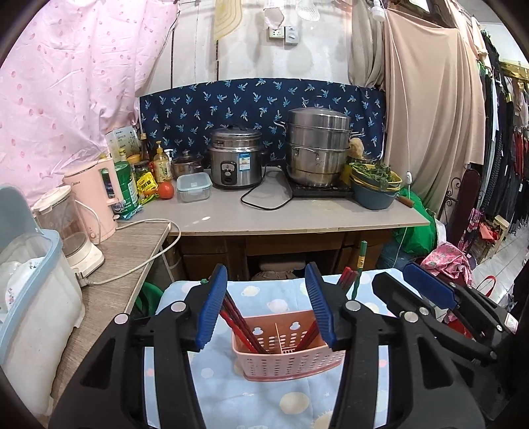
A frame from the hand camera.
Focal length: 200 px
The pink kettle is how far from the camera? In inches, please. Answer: 18.2 inches
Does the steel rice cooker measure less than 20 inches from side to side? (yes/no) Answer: yes
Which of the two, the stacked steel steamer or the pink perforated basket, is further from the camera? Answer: the stacked steel steamer
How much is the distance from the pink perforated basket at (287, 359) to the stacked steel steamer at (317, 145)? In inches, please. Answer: 28.2 inches
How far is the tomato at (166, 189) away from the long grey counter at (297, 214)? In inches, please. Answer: 22.1 inches
